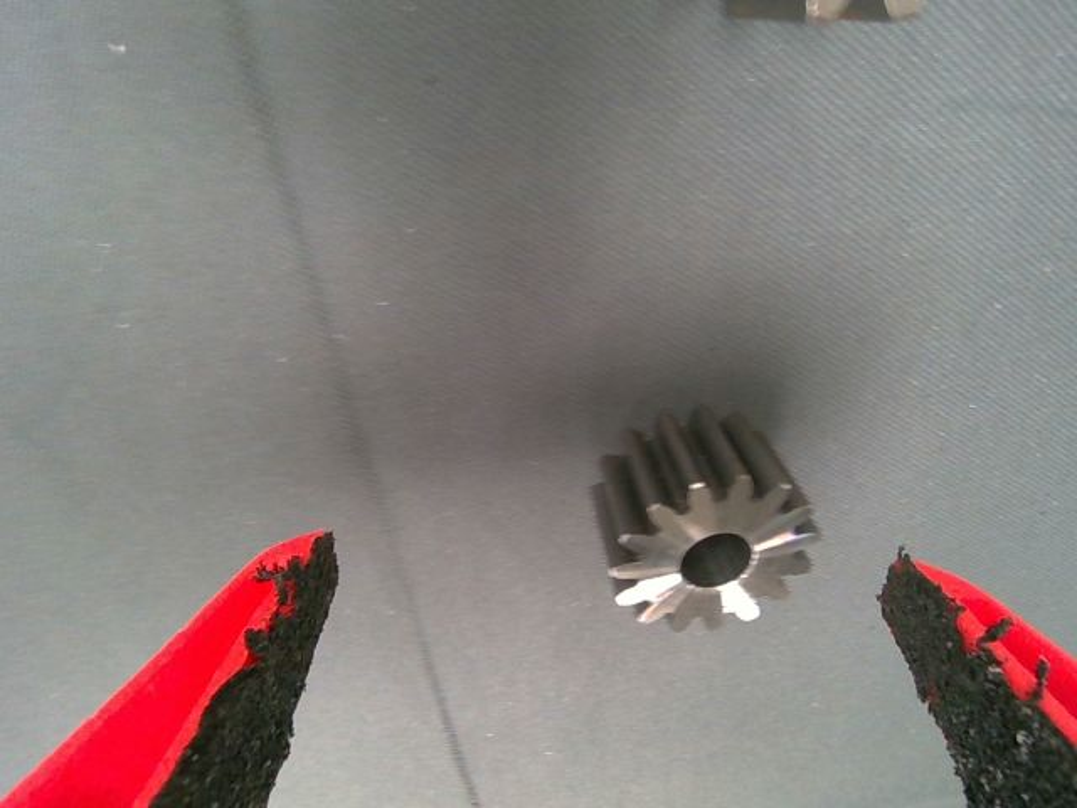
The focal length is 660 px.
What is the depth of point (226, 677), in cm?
6.5
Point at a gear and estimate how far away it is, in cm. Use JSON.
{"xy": [707, 539], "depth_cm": 13.7}
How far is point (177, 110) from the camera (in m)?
0.10
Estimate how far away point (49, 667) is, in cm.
15.8
